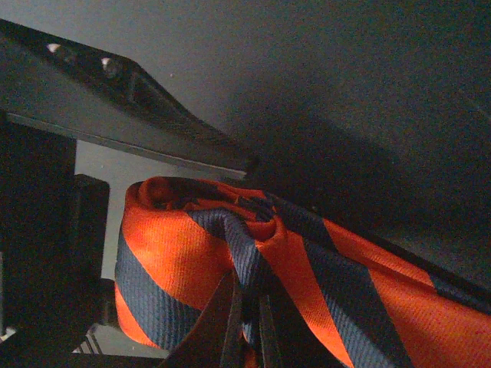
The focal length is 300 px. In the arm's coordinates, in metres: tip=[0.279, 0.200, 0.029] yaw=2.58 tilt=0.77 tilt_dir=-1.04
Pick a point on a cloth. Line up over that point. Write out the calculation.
Cloth: at (379, 312)
Where the gripper would land: (296, 264)
Gap right in the image ≈ 0.034 m
Gap up in the image ≈ -0.003 m
Image right, in the arm's axes = (cos(yaw), sin(yaw)) = (cos(2.58), sin(2.58)) = (-0.846, 0.533)
Image up, in the arm's axes = (-sin(yaw), cos(yaw)) = (-0.533, -0.846)
Move = gap right × image right + gap up × image up = 0.034 × (-0.846, 0.533) + (-0.003) × (-0.533, -0.846) = (-0.027, 0.021) m
Target = tip + move = (0.279, 0.200) + (-0.027, 0.021) = (0.252, 0.221) m
Distance to move = √((-0.027)² + 0.021²) = 0.034 m
Lined up to begin with (within 0.02 m)? 0.034 ≥ 0.02, so no
